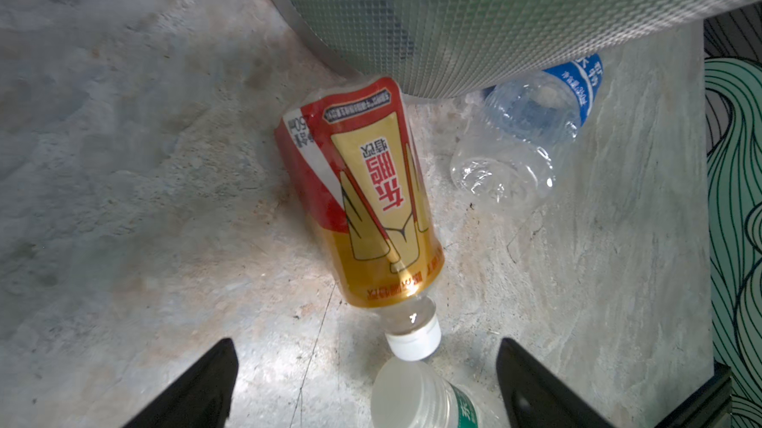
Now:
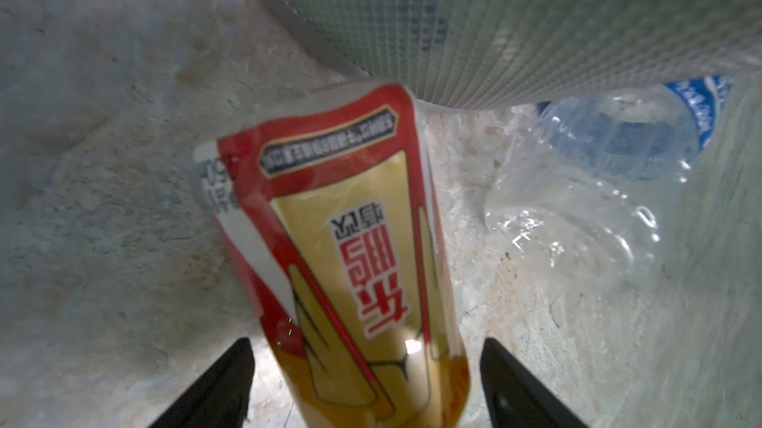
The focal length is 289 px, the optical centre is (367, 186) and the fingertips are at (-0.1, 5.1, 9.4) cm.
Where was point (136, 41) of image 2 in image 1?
[220, 61]
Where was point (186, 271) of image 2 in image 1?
[255, 210]
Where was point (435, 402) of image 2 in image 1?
[423, 257]
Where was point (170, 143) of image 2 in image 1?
[242, 126]
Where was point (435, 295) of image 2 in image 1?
[418, 195]
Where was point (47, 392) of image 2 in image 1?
[174, 288]
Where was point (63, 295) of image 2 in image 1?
[182, 224]
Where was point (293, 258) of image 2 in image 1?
[342, 168]
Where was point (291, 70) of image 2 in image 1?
[314, 77]
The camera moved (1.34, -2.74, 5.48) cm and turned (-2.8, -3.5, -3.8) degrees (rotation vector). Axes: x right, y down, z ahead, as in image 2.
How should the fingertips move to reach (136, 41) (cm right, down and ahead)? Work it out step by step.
Same point in image 1: (220, 61)
Lens distortion: small
With the camera's turn undone = (220, 61) rotated by (2.8, 3.5, 3.8) degrees = (247, 39)
Disparity in x = 247 − 136 = 111 px
Pixels from centre = 247 − 367 = -120 px
Depth = (focal length × move right − pixels from centre × move ahead) ÷ disparity = (289 × 1.34 − (-120) × 5.48) ÷ 111 = (387.26 − (-657.6)) ÷ 111 = 1044.86 ÷ 111 = 9.4 cm
Right of the camera ≈ -7.5 cm
Down from the camera ≈ -4.4 cm
From the fingertips = (right, down, depth) − fingertips = (-7.5, -4.4, 9.4) − (-0.1, 5.1, 9.4) = (-7.4, -9.5, 0.0) cm
Between the fingers? no
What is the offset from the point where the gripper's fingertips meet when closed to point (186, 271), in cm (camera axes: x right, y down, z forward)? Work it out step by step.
Same point in image 1: (255, 210)
Lens distortion: small
With the camera's turn undone = (255, 210) rotated by (2.8, 3.5, 3.8) degrees = (274, 189)
Disparity in x = 274 − 186 = 88 px
Pixels from centre = 274 − 367 = -93 px
Depth = (focal length × move right − pixels from centre × move ahead) ÷ disparity = (289 × 1.34 − (-93) × 5.48) ÷ 88 = (387.26 − (-509.64)) ÷ 88 = 896.9 ÷ 88 = 10.2 cm
Right of the camera ≈ -6.4 cm
Down from the camera ≈ 2.8 cm
From the fingertips = (right, down, depth) − fingertips = (-6.4, 2.8, 10.2) − (-0.1, 5.1, 9.4) = (-6.3, -2.3, 0.8) cm
Between the fingers? no
